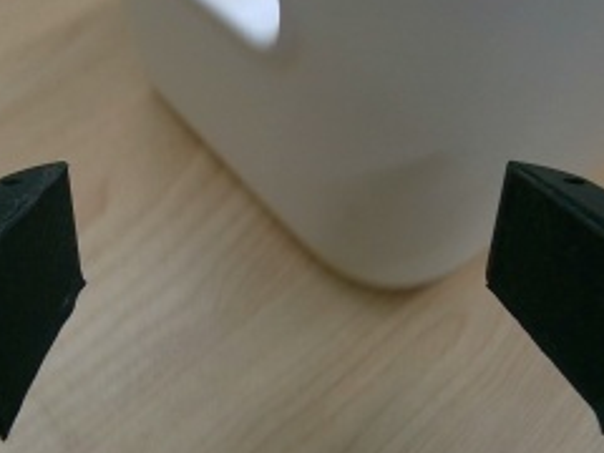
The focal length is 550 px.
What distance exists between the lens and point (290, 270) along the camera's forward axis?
0.198 m

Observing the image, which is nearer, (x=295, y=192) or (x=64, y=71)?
(x=295, y=192)

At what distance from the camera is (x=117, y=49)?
0.867ft

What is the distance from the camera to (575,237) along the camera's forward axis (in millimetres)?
78

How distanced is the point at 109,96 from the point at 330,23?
16.9 cm

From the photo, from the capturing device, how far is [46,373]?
0.172 meters

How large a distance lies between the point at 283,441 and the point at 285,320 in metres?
0.039

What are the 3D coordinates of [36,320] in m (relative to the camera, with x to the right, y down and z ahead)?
(-0.039, 0.014, 0.078)

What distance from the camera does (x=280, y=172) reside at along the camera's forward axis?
175 millimetres

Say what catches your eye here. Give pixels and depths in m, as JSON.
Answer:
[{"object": "white plastic bin", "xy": [474, 64], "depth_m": 0.117}]

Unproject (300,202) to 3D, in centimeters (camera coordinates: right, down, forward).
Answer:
(-0.1, -0.8, 17.5)

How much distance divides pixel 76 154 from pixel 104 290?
2.69 inches

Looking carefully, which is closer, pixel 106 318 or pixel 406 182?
pixel 406 182

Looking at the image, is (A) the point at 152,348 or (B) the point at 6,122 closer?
(A) the point at 152,348

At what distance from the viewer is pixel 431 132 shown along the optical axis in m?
0.129

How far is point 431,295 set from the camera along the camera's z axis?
0.195 meters

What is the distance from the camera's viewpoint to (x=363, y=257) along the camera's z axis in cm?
17.6

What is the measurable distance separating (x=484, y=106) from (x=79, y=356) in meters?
0.143
